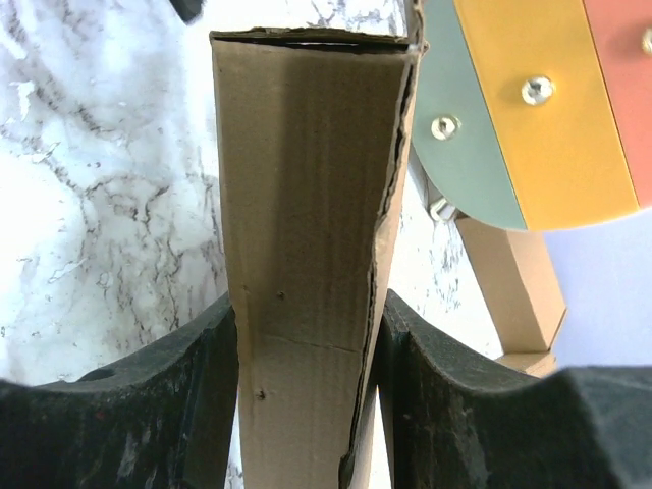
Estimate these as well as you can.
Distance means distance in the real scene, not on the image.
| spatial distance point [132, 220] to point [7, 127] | 6.8 cm |
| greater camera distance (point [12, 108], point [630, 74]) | point [630, 74] |
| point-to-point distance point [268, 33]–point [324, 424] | 11.5 cm |
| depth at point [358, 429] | 13.0 cm |
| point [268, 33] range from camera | 9.2 cm |
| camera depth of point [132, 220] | 21.8 cm |
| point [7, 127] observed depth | 18.6 cm |
